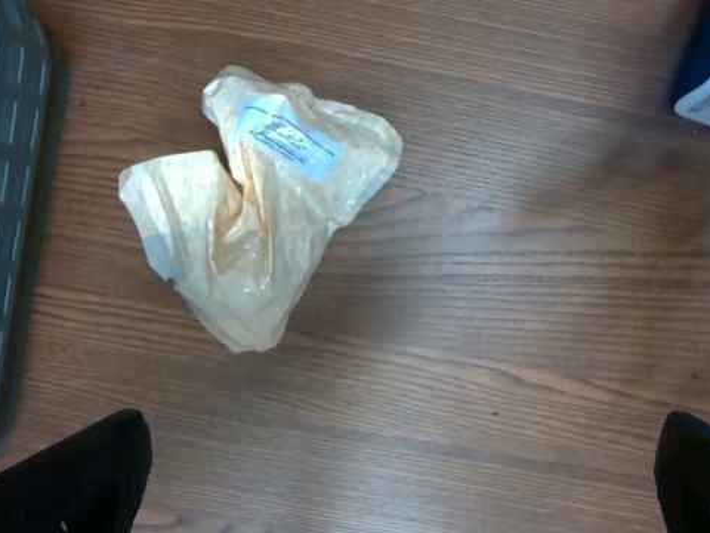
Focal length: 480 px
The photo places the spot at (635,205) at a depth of 36.2 cm.
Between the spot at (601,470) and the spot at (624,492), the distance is 2.9 cm.
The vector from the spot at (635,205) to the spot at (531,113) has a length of 11.1 cm.
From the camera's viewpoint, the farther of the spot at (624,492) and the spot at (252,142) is the spot at (624,492).
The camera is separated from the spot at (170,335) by 38.2 cm.
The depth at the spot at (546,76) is 35.8 cm.
